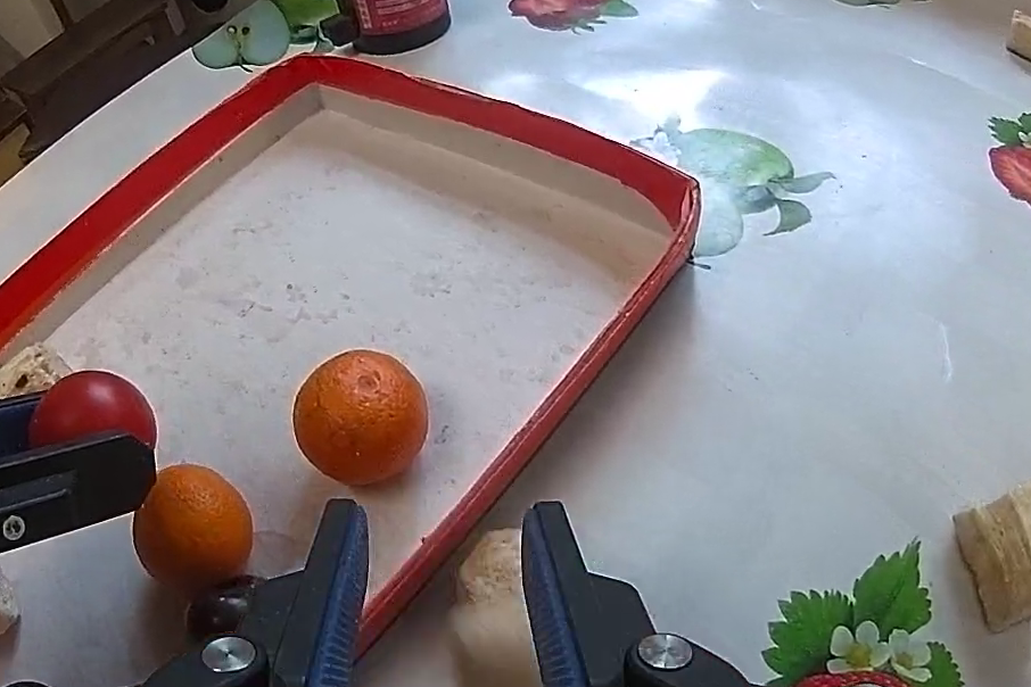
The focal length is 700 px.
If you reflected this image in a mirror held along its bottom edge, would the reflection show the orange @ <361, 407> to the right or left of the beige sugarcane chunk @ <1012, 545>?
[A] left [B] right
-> [A]
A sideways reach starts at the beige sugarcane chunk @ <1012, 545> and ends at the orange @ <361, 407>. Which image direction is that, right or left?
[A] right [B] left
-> [B]
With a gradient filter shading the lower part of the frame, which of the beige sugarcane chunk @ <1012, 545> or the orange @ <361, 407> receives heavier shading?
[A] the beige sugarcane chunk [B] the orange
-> [A]
